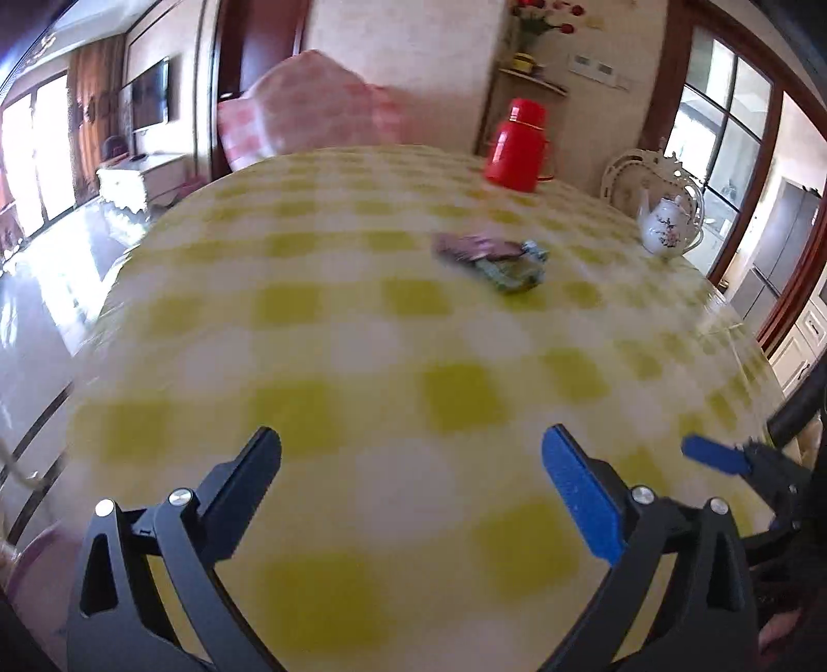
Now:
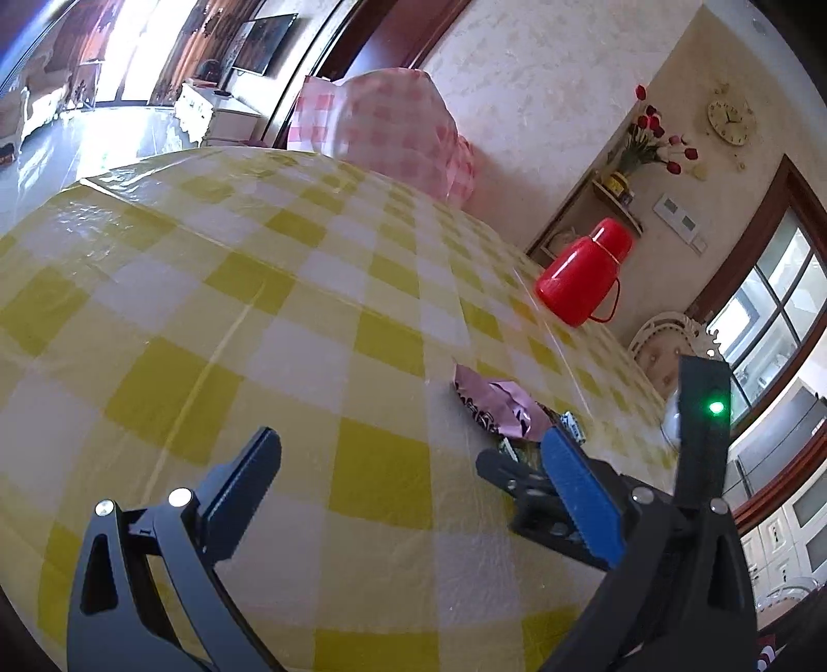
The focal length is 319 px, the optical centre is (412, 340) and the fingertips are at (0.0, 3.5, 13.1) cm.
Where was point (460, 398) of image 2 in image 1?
[444, 250]
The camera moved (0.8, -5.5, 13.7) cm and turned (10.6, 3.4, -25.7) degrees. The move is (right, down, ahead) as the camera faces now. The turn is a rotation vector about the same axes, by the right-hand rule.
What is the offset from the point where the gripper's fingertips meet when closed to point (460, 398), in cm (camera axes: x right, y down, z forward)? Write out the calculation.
In image 1: (444, 250)
Lens distortion: small
Corrected for the turn = (444, 250) rotated by (-10.6, -3.4, 25.7) degrees = (447, 327)
Shift in y = 327 - 398 = -71 px
Pixels from centre = 327 - 340 = -13 px
Depth = (focal length * move down - pixels from centre * move ahead) / shift = (319 * (-5.5) - (-13) * 13.7) / (-71) = (-1754.5 - (-178.1)) / (-71) = -1576.4 / (-71) = 22.2 cm
Right of the camera = (x - centre x) * depth / focal length = (460 - 412) * 22.2 / 319 = 3.3 cm
Down from the camera = (y - centre y) * depth / focal length = (398 - 340) * 22.2 / 319 = 4.0 cm
Offset = (right, down, depth) - fingertips = (3.3, 4.0, 22.2) - (0.0, 3.5, 13.1) = (3.3, 0.5, 9.1) cm
Is that point where the fingertips would close? no
